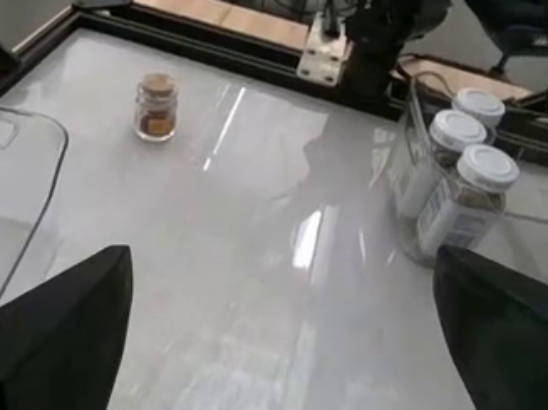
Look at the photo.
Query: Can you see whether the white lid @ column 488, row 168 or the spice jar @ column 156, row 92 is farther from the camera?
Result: the spice jar
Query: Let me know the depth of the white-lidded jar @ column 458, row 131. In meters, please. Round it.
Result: roughly 0.45 meters
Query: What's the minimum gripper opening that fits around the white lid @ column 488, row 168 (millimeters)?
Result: roughly 43 millimeters
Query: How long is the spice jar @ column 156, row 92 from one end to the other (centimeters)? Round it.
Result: roughly 7 centimeters
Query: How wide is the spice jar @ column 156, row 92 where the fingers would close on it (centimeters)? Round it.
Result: roughly 4 centimeters
